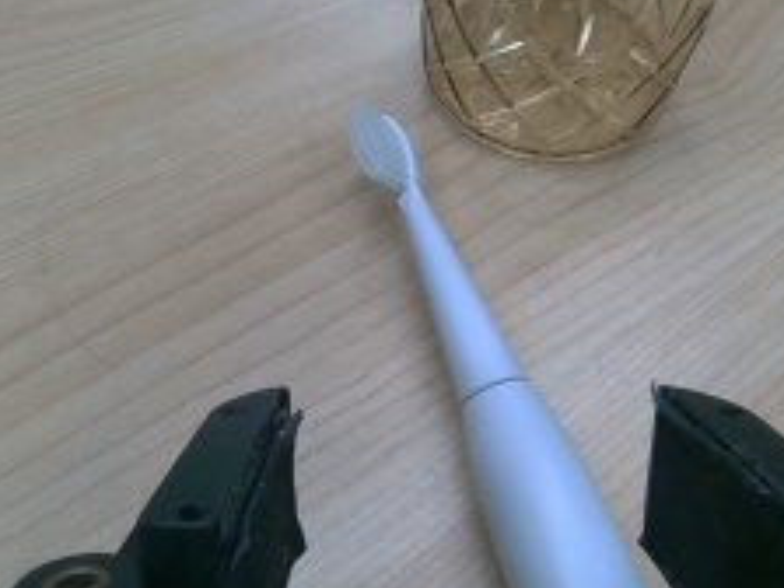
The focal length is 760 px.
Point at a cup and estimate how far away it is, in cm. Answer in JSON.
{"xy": [554, 57], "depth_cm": 17.3}
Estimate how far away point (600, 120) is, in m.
0.19
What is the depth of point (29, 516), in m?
0.17
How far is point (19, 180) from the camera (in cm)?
20.1
